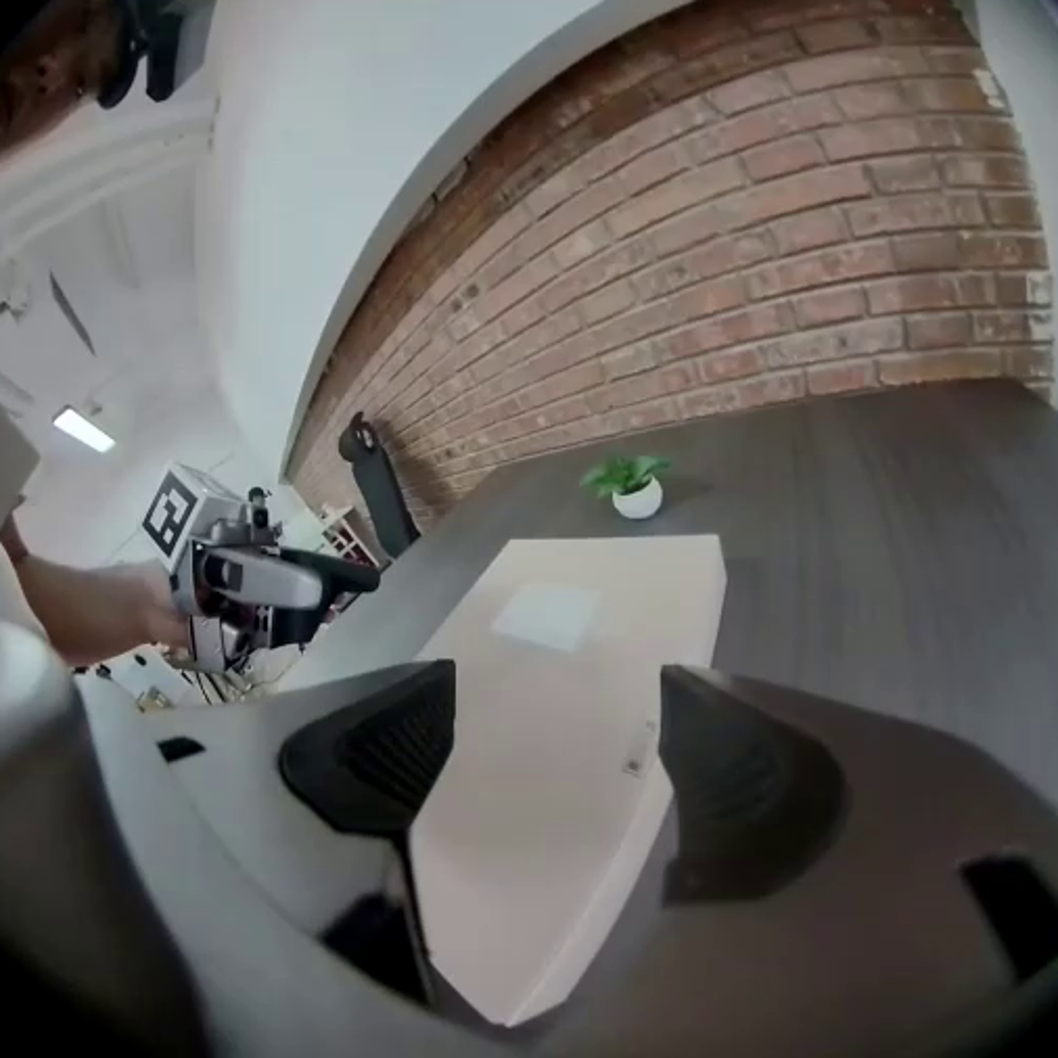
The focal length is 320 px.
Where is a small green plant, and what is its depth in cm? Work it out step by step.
Pixel: (622, 475)
Opposite edges: (582, 476), (651, 476)
Size in pixels = 651 - 582 = 69 px
Actual size ≈ 8.5 cm
Distance from the camera = focal length × actual size / size in pixels = 320 × 8.5 / 69 = 39.4 cm
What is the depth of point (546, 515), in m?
0.54
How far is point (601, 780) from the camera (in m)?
0.13
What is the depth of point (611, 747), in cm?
14.7
